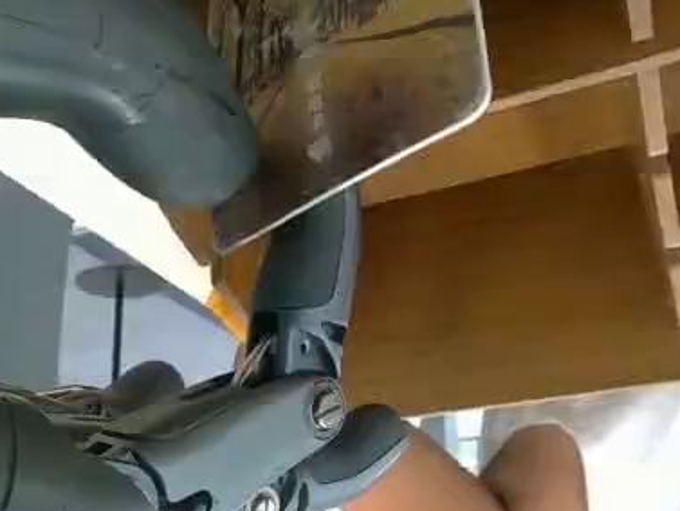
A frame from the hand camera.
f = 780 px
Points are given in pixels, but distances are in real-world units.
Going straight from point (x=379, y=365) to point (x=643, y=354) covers 6.2 centimetres.
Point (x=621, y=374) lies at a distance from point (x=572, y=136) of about 6.2 centimetres.
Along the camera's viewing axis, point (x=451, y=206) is 22.1 centimetres out.
